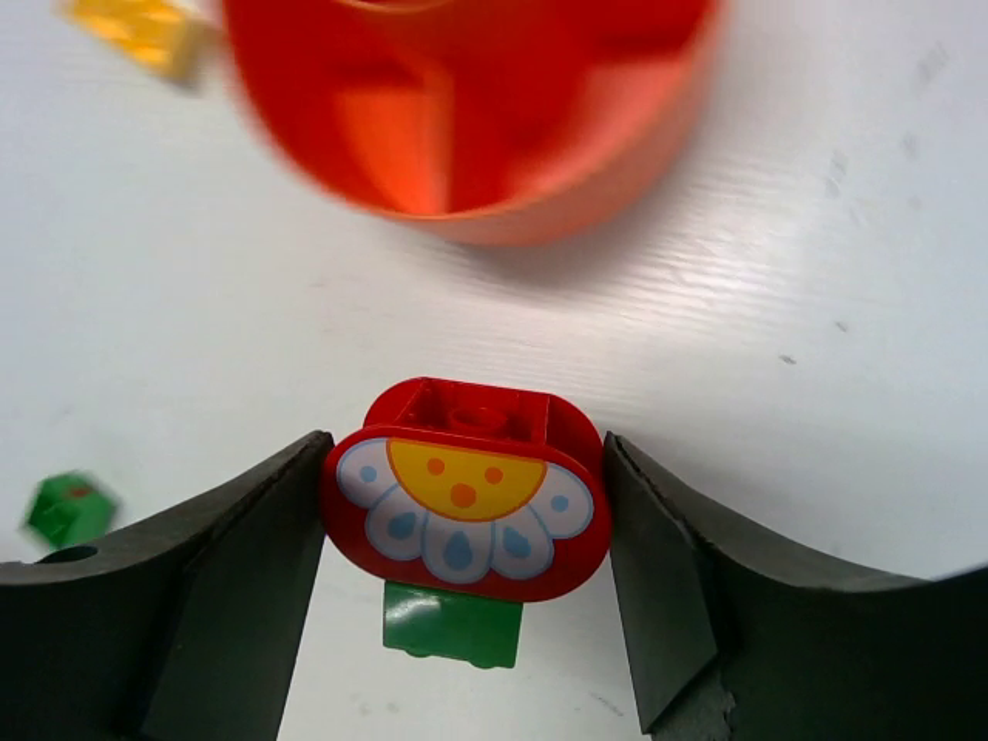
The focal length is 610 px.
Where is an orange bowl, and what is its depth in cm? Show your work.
Pixel: (479, 122)
Endpoints: (263, 122), (693, 122)
Apparent span = 693 - 263 = 430 px
True span ≈ 13.0 cm
Distance from the camera = focal length · true span / apparent span = 610 · 13.0 / 430 = 18.4 cm
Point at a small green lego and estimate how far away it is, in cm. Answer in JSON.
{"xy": [73, 510], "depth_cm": 30.8}
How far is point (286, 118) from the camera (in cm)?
19.3
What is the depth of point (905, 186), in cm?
21.1
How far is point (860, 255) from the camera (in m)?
0.217
